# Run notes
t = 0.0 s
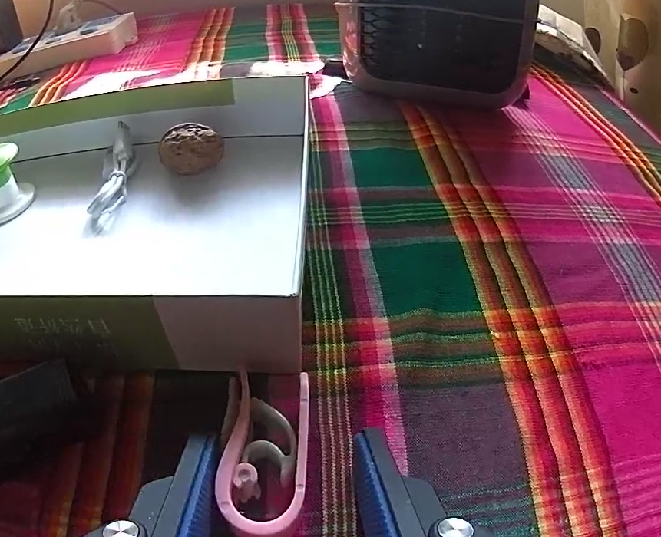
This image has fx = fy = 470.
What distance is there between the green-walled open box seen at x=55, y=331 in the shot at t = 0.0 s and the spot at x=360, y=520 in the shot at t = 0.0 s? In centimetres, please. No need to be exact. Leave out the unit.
10
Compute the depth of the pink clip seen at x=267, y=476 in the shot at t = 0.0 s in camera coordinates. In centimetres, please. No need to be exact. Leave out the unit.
12
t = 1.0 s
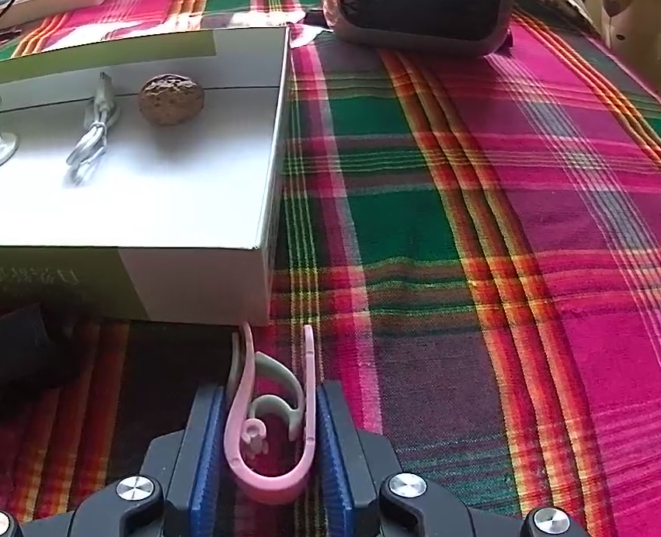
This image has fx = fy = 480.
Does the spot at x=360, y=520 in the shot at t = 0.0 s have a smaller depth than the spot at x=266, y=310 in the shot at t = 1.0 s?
Yes.
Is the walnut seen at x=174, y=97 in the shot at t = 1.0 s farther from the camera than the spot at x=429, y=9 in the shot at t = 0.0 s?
No.
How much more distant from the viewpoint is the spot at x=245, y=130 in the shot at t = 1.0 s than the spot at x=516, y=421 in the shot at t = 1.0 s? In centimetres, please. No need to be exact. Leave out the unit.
8
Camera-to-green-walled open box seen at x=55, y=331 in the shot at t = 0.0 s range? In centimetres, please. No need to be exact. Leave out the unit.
12
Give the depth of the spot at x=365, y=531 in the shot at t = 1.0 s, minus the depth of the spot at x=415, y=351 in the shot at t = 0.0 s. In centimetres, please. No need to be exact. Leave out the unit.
-8
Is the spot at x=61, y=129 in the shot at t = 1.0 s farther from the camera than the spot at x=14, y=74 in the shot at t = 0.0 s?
No.
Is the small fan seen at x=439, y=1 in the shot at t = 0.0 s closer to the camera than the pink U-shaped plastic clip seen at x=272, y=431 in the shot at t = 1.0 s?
No.
